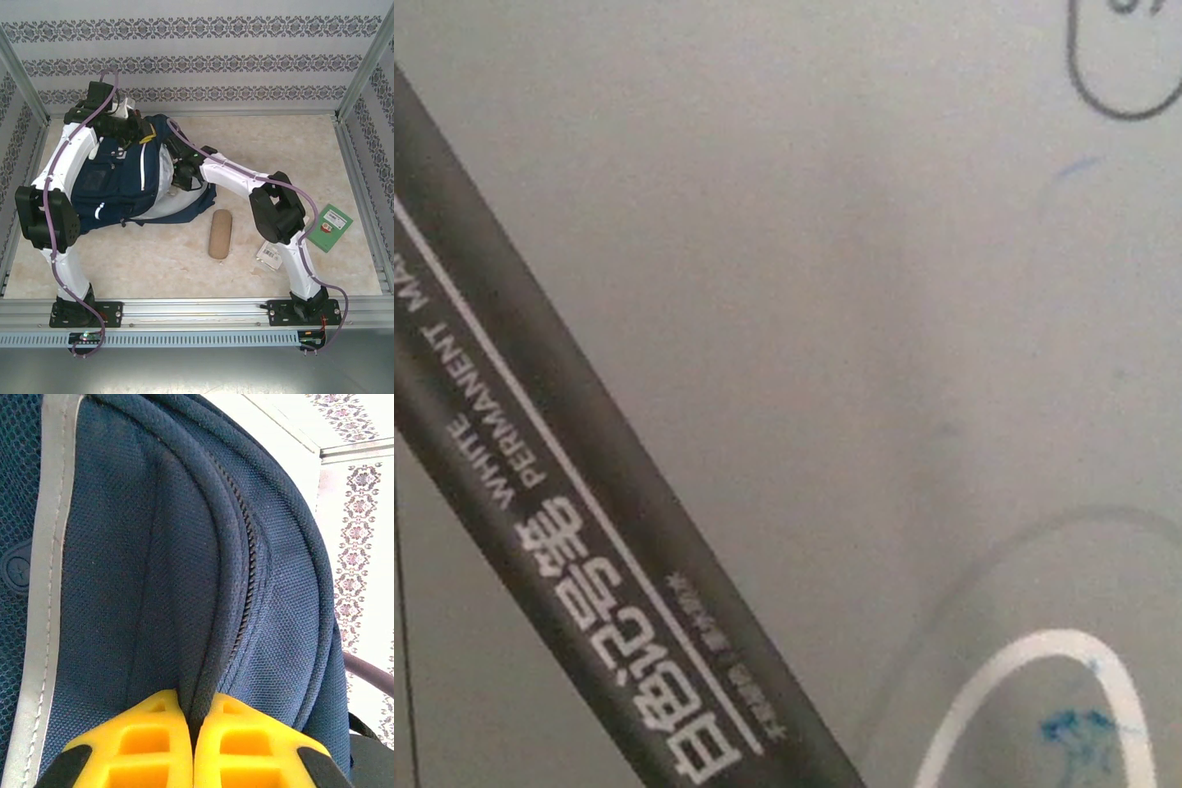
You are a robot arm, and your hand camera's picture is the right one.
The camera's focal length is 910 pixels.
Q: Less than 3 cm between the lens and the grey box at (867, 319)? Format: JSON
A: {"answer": false}
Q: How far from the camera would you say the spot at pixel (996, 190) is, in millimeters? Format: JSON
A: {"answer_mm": 65}
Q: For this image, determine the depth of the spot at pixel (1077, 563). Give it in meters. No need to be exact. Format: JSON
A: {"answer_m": 0.07}
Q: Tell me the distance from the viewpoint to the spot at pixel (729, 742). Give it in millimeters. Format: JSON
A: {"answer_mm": 67}
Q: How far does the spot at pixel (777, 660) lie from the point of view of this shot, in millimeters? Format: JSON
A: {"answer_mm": 66}
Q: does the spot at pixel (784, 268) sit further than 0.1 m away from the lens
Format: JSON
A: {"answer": false}
